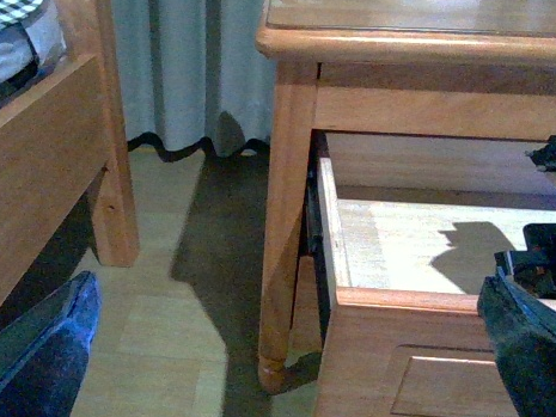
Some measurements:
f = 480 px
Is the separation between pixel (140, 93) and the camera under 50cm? Nope
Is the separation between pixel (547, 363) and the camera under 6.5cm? Nope
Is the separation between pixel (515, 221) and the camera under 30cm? Nope
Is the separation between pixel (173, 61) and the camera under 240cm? Yep
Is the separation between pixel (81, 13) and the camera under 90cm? Yep
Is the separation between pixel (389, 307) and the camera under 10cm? Nope
